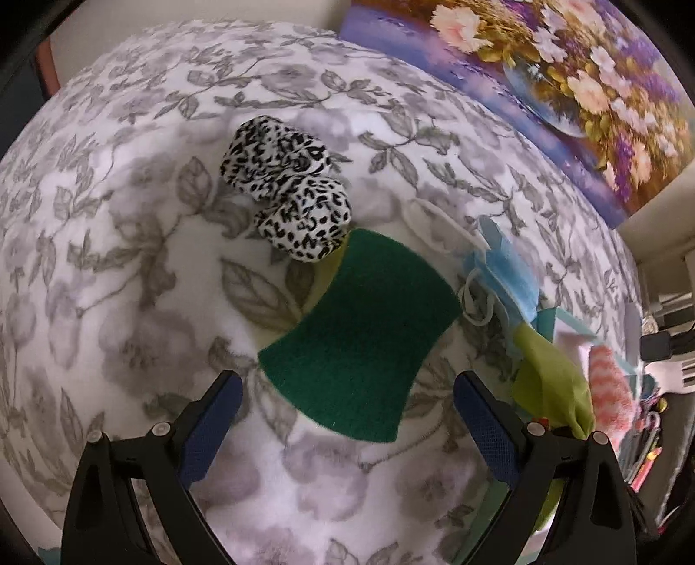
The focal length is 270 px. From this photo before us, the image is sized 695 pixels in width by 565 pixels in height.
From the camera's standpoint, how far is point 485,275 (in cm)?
15.2

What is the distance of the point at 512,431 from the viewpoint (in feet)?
0.206

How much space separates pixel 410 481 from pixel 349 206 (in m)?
0.170

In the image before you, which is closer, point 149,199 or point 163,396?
point 163,396

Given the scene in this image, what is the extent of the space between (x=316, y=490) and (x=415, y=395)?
83 mm

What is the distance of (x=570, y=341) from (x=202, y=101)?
42.4 cm

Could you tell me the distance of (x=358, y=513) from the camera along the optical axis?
0.124 metres

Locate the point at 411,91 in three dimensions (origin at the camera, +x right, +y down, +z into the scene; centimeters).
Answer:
(7.7, -24.4, 23.7)

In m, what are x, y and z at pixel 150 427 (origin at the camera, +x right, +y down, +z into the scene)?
(-0.113, 0.074, 0.110)

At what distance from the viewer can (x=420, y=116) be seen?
223 mm

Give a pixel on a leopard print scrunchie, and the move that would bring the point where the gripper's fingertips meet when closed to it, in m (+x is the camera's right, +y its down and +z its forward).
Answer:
(286, 200), offset (-0.030, -0.085, -0.003)

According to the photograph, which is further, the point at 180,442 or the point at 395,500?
the point at 395,500

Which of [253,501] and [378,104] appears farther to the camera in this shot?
[378,104]

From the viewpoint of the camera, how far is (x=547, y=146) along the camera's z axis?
275 millimetres

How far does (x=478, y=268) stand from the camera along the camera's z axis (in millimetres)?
151

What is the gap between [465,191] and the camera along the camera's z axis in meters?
0.206

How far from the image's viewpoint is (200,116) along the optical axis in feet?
0.547

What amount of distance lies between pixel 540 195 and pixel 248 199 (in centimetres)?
31.1
